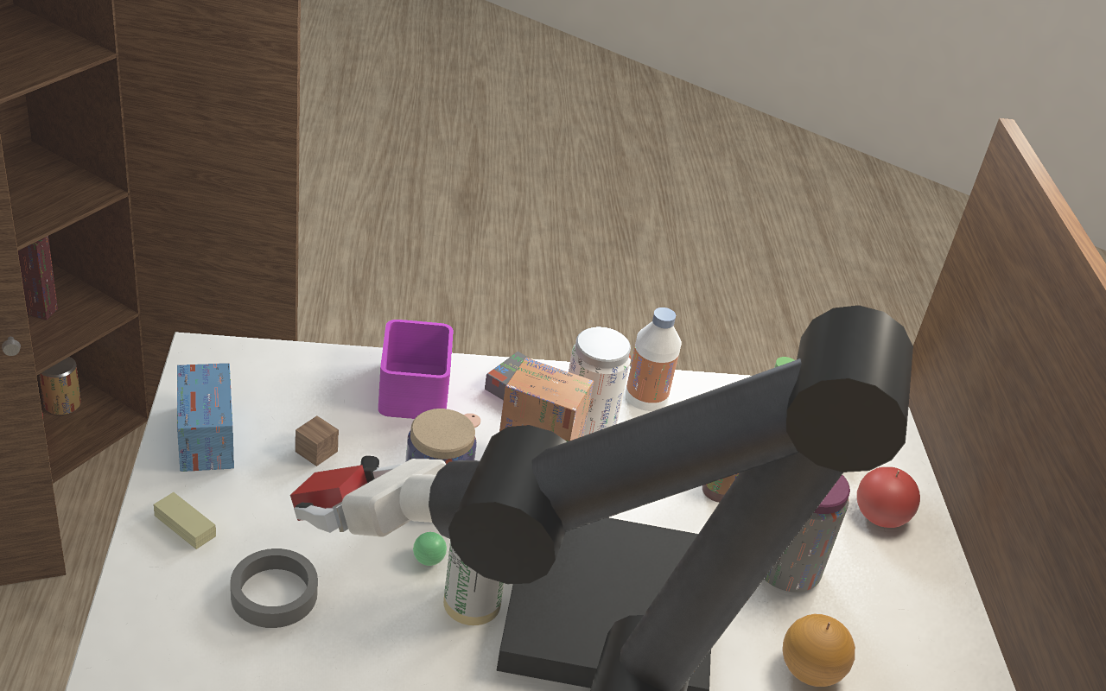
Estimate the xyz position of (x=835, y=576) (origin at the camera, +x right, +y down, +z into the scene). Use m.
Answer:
(0.351, 0.288, 1.637)

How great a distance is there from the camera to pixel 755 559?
1.087 metres

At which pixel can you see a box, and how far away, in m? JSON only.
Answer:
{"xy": [205, 417], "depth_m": 1.612}

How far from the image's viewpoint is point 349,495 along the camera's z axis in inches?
44.84

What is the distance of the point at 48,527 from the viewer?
2352mm

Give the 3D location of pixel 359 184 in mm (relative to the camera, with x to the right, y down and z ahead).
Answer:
(-534, -444, 3621)

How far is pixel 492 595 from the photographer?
1.483 meters

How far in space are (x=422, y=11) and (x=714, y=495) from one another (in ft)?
10.501

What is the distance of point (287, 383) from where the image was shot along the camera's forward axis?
179.1 centimetres

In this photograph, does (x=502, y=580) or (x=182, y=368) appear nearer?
(x=502, y=580)

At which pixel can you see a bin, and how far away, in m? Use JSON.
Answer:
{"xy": [415, 356], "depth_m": 1.843}

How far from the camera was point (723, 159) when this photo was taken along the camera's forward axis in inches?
157.16

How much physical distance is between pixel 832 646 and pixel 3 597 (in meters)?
1.606

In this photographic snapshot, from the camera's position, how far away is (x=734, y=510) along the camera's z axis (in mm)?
1076

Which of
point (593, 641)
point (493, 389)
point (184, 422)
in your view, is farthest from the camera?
point (493, 389)

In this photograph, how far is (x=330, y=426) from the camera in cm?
167.8

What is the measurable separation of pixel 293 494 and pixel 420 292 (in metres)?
2.087

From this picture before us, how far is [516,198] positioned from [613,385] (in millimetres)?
2009

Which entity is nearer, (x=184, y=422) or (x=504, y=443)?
(x=504, y=443)
